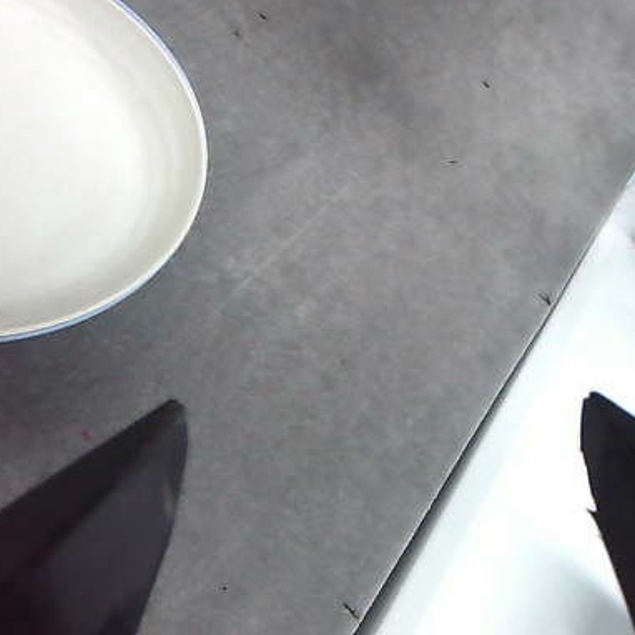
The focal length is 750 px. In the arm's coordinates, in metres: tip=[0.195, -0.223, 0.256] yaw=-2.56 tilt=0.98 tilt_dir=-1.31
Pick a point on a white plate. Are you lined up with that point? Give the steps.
White plate: pixel (0, 137)
Where the gripper would land if lowered vertically: (150, 589)
Gap right in the image ≈ -0.097 m
Gap up in the image ≈ 0.175 m
Image right, in the arm's axes = (cos(yaw), sin(yaw)) = (cos(-2.56), sin(-2.56)) = (-0.836, -0.549)
Image up, in the arm's axes = (-sin(yaw), cos(yaw)) = (0.549, -0.836)
Move = gap right × image right + gap up × image up = -0.097 × (-0.836, -0.549) + 0.175 × (0.549, -0.836) = (0.177, -0.093) m
Goal = tip + move = (0.195, -0.223) + (0.177, -0.093) = (0.372, -0.316) m
Length of the move = √(0.177² + (-0.093)²) = 0.200 m
Lined up (within 0.02 m)? 0.200 ≥ 0.02, so no
